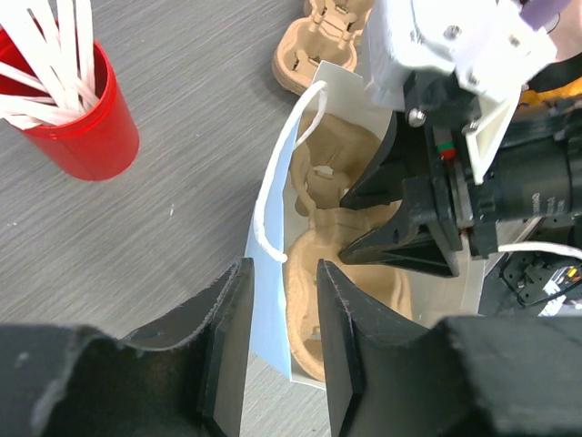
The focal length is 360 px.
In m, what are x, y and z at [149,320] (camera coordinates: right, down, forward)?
(-0.172, 0.120, 0.430)

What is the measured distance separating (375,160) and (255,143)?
0.30m

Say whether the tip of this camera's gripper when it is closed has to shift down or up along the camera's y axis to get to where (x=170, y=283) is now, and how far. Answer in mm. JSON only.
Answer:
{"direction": "down", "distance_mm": 60}

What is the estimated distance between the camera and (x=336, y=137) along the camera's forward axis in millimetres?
314

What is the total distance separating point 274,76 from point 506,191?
436 mm

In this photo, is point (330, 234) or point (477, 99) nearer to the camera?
point (477, 99)

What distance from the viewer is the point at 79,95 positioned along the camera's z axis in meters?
0.36

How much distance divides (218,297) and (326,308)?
0.03 meters

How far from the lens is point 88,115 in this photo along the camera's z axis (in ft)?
1.01

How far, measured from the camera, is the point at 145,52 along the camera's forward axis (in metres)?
0.49

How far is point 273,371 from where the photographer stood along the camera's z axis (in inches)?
17.82

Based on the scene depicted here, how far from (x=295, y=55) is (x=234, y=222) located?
0.829ft

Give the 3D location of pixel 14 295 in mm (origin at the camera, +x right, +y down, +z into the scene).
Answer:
(-315, 85, 401)

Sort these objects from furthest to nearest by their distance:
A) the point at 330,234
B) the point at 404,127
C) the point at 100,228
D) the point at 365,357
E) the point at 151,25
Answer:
the point at 151,25 > the point at 100,228 > the point at 330,234 > the point at 404,127 > the point at 365,357

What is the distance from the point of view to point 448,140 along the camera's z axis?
0.16 meters

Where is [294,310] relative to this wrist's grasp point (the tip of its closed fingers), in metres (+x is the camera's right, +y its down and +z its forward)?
(0.005, 0.039, 0.078)

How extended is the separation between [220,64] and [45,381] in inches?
21.47

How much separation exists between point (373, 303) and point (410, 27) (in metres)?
0.09

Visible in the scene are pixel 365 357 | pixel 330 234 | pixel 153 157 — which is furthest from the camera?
pixel 153 157

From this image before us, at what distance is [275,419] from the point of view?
44.3 centimetres

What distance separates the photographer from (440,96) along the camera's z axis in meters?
0.12

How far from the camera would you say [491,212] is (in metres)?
0.15

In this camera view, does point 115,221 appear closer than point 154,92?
Yes

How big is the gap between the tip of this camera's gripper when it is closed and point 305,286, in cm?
9.3

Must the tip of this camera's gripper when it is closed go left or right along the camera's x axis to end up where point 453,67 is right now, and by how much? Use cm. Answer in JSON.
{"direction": "right", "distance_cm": 5.4}

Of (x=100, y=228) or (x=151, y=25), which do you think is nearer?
(x=100, y=228)

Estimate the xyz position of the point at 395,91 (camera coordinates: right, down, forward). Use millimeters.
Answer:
(36, -45, 125)
